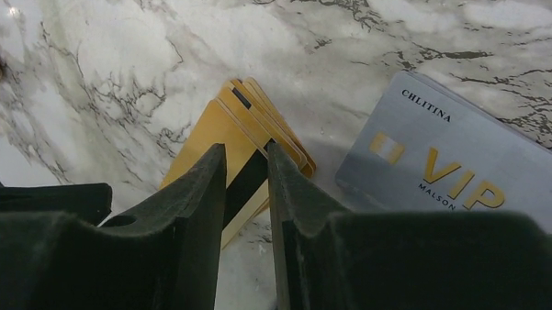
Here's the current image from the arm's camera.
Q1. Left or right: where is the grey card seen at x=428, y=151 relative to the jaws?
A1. Right

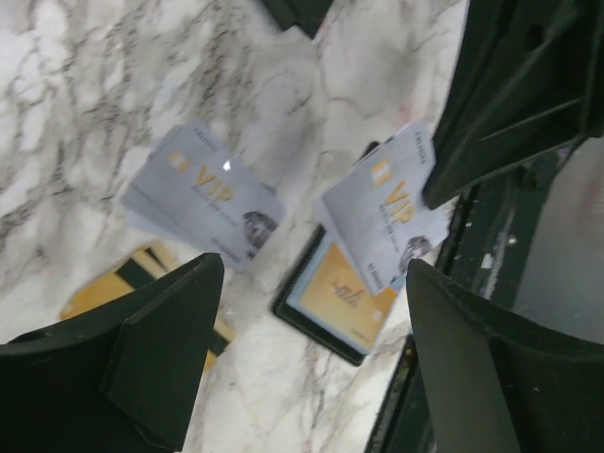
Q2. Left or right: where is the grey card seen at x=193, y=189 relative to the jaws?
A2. Left

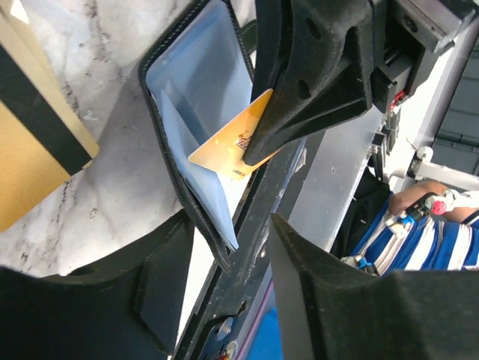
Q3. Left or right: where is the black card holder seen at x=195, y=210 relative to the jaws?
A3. Left

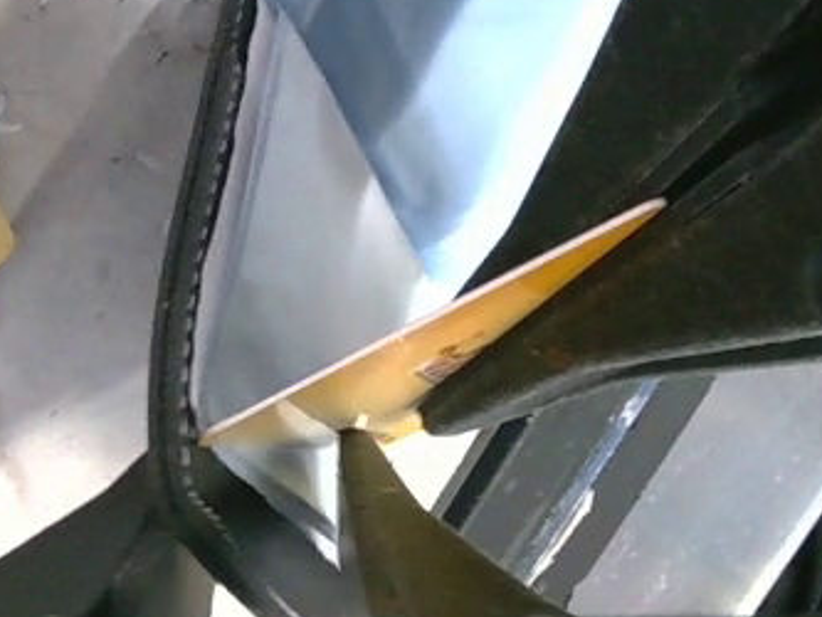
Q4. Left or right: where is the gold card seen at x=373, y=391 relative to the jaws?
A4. Right

